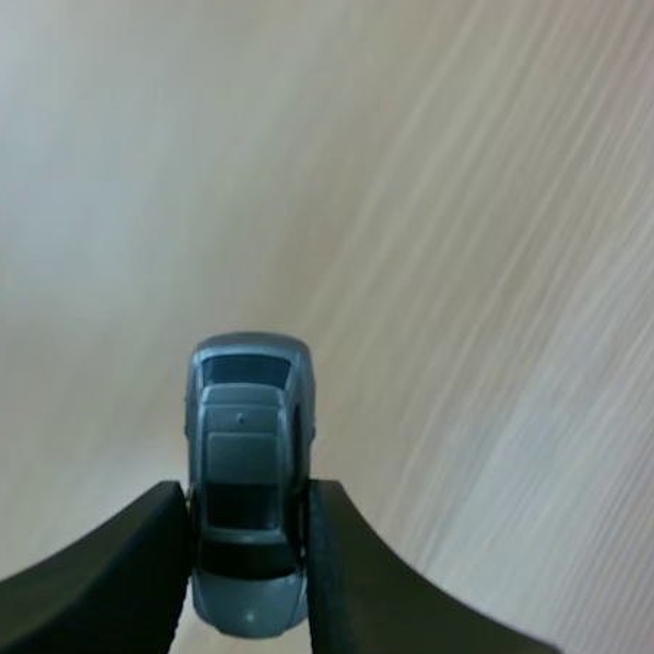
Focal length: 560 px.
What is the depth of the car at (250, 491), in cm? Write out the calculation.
Actual size ≈ 6.1 cm
Endpoints: (250, 332), (250, 637)
Size in pixels = 637 - 332 = 305 px
Distance from the camera = focal length · actual size / size in pixels = 560 · 6.1 / 305 = 11.2 cm
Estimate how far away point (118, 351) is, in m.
0.192
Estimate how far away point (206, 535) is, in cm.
10.7
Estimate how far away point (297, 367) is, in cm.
10.9
